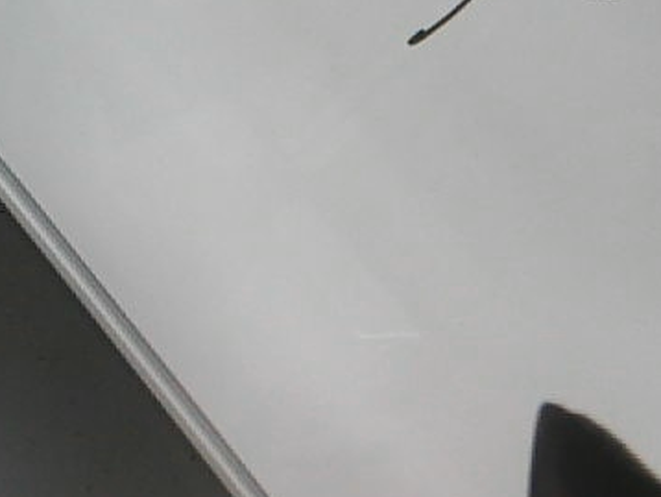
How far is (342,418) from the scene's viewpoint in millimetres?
406

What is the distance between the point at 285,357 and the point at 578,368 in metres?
0.126

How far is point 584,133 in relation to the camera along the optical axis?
1.087ft

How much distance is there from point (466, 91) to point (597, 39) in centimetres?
4.8

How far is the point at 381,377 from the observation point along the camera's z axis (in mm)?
393

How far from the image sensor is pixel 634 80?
0.320 meters

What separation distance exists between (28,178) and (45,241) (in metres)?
0.033

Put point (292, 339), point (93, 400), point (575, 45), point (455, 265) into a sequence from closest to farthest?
1. point (575, 45)
2. point (455, 265)
3. point (292, 339)
4. point (93, 400)

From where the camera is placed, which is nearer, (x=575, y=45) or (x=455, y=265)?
(x=575, y=45)

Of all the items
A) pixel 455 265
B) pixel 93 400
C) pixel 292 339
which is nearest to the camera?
pixel 455 265

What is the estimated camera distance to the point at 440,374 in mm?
380

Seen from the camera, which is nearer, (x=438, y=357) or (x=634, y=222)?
(x=634, y=222)

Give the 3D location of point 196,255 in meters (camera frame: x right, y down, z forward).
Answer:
(-0.062, 0.003, 0.418)

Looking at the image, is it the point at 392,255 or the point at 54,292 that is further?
the point at 54,292

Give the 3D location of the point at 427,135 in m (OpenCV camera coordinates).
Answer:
(0.037, -0.043, 0.356)

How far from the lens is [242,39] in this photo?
0.378 m

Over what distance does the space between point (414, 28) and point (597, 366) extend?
0.143 metres

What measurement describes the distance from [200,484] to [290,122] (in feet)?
2.759

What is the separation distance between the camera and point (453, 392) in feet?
1.248

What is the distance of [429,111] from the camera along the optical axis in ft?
1.158

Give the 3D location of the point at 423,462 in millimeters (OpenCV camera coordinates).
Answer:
(40, 92, 395)

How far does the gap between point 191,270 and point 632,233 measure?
0.192 m

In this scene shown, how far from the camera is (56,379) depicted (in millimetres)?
1121
